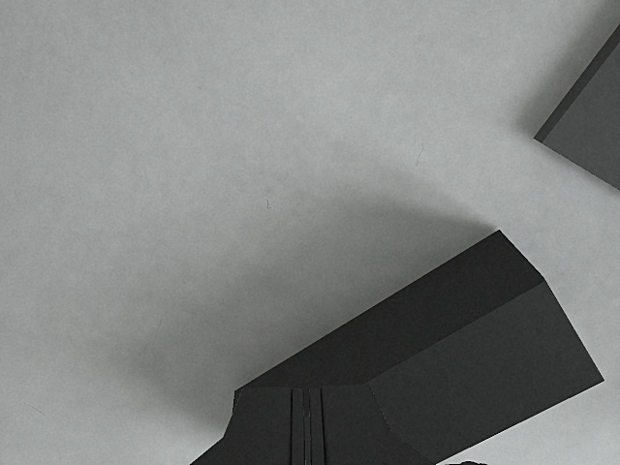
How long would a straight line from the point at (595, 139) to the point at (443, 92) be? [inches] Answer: About 2.1 in
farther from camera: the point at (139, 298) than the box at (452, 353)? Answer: Yes
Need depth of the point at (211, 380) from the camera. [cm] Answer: About 19.4 cm
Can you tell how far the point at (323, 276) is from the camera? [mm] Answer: About 173 mm
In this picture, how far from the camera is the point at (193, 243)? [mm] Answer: About 164 mm
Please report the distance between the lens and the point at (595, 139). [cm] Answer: About 14.8 cm
